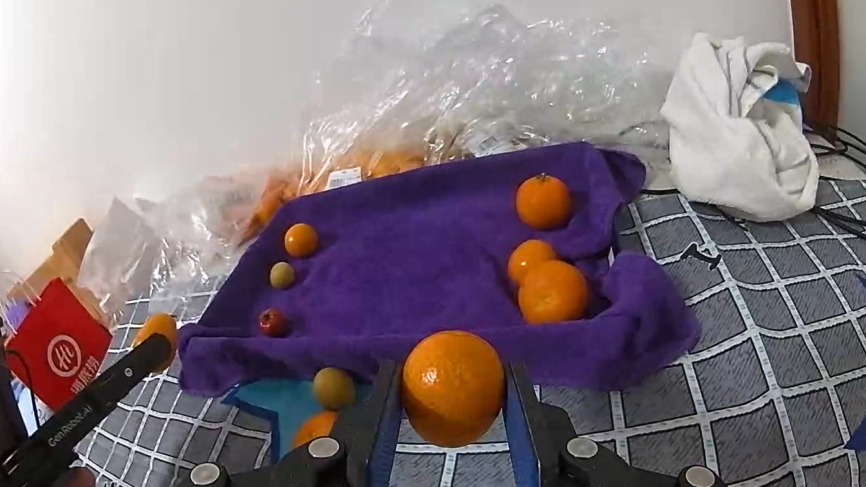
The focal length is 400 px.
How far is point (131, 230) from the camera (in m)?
0.519
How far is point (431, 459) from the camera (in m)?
0.191
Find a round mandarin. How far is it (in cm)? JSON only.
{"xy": [453, 389], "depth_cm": 10.1}
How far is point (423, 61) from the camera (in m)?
0.416
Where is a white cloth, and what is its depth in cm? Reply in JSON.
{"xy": [742, 136], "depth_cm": 21.0}
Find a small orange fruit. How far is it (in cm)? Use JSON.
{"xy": [301, 239], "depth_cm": 36.6}
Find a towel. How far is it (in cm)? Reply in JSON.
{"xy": [407, 246], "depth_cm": 33.9}
